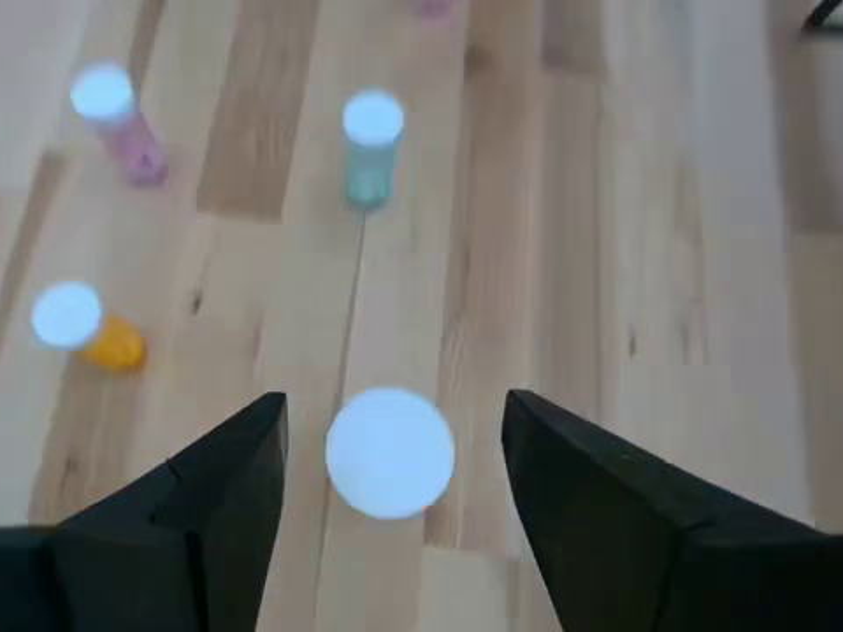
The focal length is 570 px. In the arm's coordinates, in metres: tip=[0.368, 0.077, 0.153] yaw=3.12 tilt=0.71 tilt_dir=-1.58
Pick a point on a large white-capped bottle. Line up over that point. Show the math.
Large white-capped bottle: pixel (389, 452)
Spot straight below the gripper: (379, 464)
Offset right in the image ≈ 0.004 m
Offset up in the image ≈ 0.004 m
Image right, in the arm's axes = (cos(yaw), sin(yaw)) = (cos(3.12), sin(3.12)) = (-1.000, 0.022)
Image up, in the arm's axes = (-sin(yaw), cos(yaw)) = (-0.022, -1.000)
Move = offset right × image right + offset up × image up = 0.004 × (-1.000, 0.022) + 0.004 × (-0.022, -1.000) = (-0.004, -0.004) m
Goal = tip + move = (0.368, 0.077) + (-0.004, -0.004) = (0.364, 0.073) m
Length of the move = √((-0.004)² + (-0.004)²) = 0.006 m
Lined up already (within 0.02 m)? 0.006 < 0.02, so yes
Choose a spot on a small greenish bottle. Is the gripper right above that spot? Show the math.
Small greenish bottle: pixel (373, 148)
Spot straight below the gripper: (379, 464)
Offset right in the image ≈ -0.001 m
Offset up in the image ≈ 0.131 m
Image right, in the arm's axes = (cos(yaw), sin(yaw)) = (cos(3.12), sin(3.12)) = (-1.000, 0.022)
Image up, in the arm's axes = (-sin(yaw), cos(yaw)) = (-0.022, -1.000)
Move = offset right × image right + offset up × image up = -0.001 × (-1.000, 0.022) + 0.131 × (-0.022, -1.000) = (-0.002, -0.131) m
Goal = tip + move = (0.368, 0.077) + (-0.002, -0.131) = (0.366, -0.054) m
Length of the move = √((-0.002)² + (-0.131)²) = 0.131 m
Lined up (within 0.02 m)? 0.131 ≥ 0.02, so no
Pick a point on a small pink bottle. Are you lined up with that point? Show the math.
Small pink bottle: pixel (118, 120)
Spot straight below the gripper: (379, 464)
Offset right in the image ≈ -0.110 m
Offset up in the image ≈ 0.144 m
Image right, in the arm's axes = (cos(yaw), sin(yaw)) = (cos(3.12), sin(3.12)) = (-1.000, 0.022)
Image up, in the arm's axes = (-sin(yaw), cos(yaw)) = (-0.022, -1.000)
Move = offset right × image right + offset up × image up = -0.110 × (-1.000, 0.022) + 0.144 × (-0.022, -1.000) = (0.107, -0.146) m
Goal = tip + move = (0.368, 0.077) + (0.107, -0.146) = (0.475, -0.069) m
Length of the move = √(0.107² + (-0.146)²) = 0.181 m
Lined up (within 0.02 m)? 0.181 ≥ 0.02, so no
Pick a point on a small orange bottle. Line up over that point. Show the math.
Small orange bottle: pixel (85, 329)
Spot straight below the gripper: (379, 464)
Offset right in the image ≈ -0.110 m
Offset up in the image ≈ 0.049 m
Image right, in the arm's axes = (cos(yaw), sin(yaw)) = (cos(3.12), sin(3.12)) = (-1.000, 0.022)
Image up, in the arm's axes = (-sin(yaw), cos(yaw)) = (-0.022, -1.000)
Move = offset right × image right + offset up × image up = -0.110 × (-1.000, 0.022) + 0.049 × (-0.022, -1.000) = (0.109, -0.051) m
Goal = tip + move = (0.368, 0.077) + (0.109, -0.051) = (0.477, 0.026) m
Length of the move = √(0.109² + (-0.051)²) = 0.120 m
Lined up already (within 0.02 m)? 0.120 ≥ 0.02, so no
